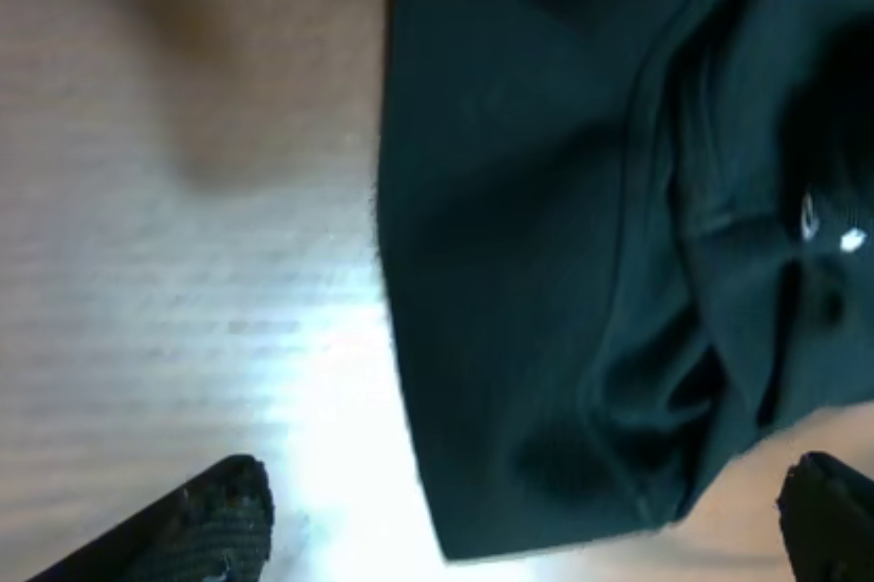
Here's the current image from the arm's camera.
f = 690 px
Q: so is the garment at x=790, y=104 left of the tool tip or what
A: no
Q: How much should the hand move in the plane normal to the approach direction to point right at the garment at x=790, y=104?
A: 67 millimeters to the right and 28 millimeters up
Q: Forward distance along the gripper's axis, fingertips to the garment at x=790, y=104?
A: 102 millimeters
